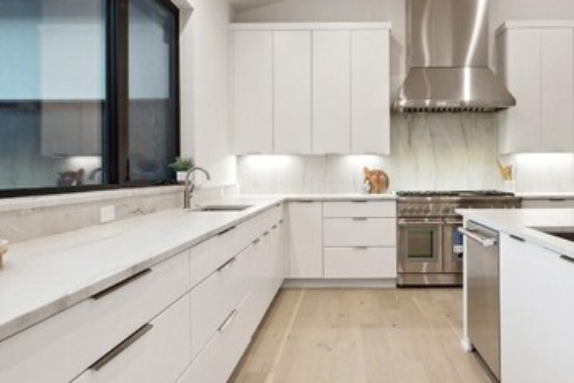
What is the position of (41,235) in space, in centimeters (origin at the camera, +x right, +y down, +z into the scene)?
(-95, 17, 196)

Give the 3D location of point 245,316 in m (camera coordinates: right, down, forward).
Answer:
(-0.22, 0.71, 2.75)

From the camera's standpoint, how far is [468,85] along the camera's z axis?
14.2 feet

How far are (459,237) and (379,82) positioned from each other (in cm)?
165

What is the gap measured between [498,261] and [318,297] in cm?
222

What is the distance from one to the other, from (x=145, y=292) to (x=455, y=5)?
427 centimetres

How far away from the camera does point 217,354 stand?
2.17 m

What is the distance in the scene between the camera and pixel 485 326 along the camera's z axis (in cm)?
243

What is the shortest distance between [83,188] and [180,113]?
4.57 feet

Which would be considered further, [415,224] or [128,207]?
[415,224]

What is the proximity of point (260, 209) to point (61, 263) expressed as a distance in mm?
1796

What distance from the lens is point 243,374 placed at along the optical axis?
8.68 ft

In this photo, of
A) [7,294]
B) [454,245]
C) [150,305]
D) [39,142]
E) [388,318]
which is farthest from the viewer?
[454,245]

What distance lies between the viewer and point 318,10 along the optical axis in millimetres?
4843

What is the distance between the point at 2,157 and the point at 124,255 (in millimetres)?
888

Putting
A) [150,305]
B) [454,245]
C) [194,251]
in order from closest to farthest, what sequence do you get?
[150,305], [194,251], [454,245]

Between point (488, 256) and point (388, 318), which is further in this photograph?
point (388, 318)

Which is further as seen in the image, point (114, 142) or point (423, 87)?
point (423, 87)

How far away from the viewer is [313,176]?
4923mm

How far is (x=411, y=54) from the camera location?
15.0ft

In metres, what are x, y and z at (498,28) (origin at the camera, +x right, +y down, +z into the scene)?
(2.16, -1.66, 4.53)

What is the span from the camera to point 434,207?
428cm

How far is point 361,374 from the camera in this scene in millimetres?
2568
